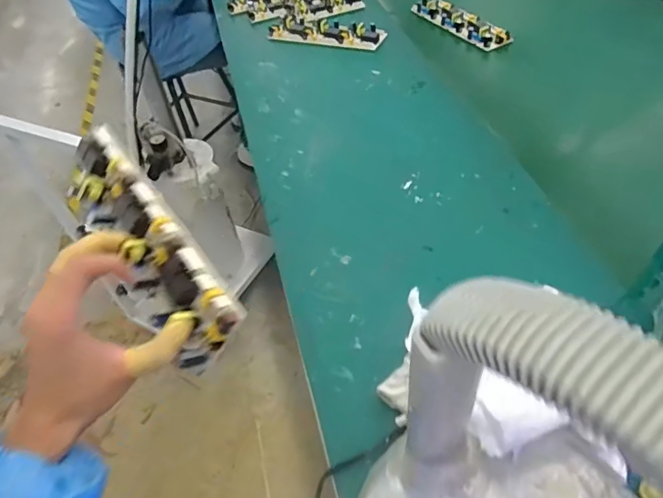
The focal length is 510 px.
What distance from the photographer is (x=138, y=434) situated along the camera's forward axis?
1342 mm

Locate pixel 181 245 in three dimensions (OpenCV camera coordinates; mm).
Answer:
(-116, -2, 393)

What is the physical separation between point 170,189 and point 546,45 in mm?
1159

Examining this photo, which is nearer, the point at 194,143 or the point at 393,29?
the point at 393,29

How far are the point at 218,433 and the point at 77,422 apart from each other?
3.330 ft

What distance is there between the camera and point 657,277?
0.41 meters

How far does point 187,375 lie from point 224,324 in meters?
1.16

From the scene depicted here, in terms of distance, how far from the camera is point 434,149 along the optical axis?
742 mm

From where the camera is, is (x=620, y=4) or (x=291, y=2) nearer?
(x=291, y=2)

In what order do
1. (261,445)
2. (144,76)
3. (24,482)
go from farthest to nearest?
(261,445) → (144,76) → (24,482)

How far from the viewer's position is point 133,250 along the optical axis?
40.9cm

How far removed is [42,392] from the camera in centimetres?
33.8

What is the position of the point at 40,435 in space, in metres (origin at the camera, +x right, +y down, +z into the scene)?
(-0.197, 0.126, 0.345)

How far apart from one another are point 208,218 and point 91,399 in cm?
106.9

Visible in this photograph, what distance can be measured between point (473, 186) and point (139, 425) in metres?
1.12

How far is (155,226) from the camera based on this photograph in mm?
401

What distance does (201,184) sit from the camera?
126.5 centimetres

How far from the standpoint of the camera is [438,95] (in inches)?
33.79

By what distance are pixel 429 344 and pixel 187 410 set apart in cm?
127.7

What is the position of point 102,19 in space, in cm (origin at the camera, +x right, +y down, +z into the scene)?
(-70.2, -70.4, 156.3)

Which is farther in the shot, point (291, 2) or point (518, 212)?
point (291, 2)

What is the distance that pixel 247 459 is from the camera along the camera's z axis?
1232 mm

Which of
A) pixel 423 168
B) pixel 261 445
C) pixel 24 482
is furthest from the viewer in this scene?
pixel 261 445
